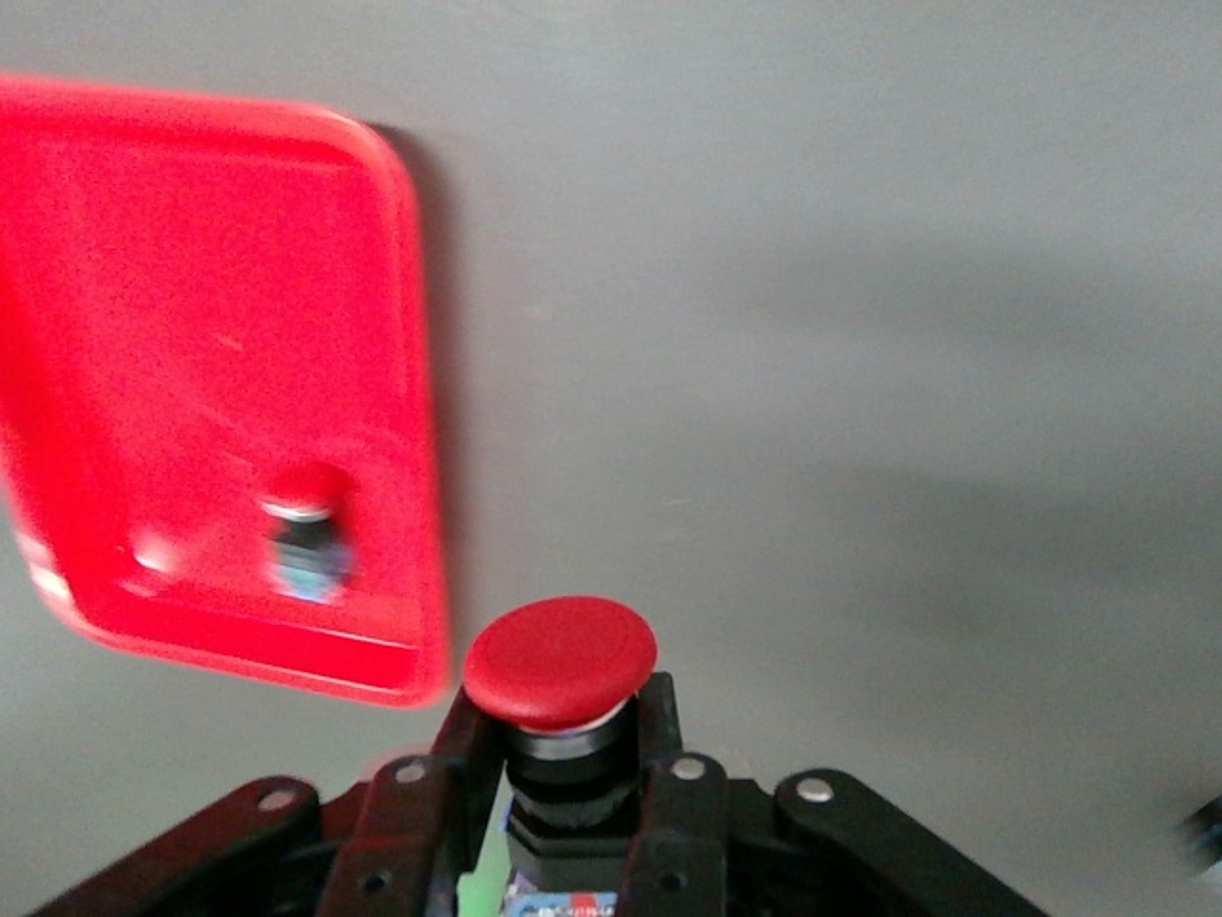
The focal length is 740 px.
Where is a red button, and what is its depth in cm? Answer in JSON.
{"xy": [554, 663], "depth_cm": 13.4}
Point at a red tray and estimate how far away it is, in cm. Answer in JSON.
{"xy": [214, 285], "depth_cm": 37.1}
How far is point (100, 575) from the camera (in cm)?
47.8
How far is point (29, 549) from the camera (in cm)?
49.6
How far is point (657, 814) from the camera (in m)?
0.104
